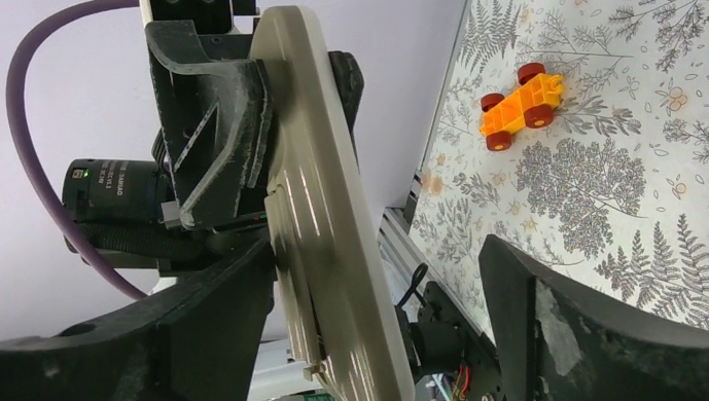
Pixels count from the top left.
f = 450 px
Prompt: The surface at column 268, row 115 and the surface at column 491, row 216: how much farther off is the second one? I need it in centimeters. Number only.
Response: 38.5

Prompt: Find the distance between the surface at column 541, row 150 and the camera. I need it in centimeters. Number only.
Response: 44.3

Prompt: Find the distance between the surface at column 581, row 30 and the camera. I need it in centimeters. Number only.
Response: 40.2

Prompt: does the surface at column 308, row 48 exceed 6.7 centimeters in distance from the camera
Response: yes

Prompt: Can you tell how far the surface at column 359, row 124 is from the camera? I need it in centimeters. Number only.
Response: 72.5

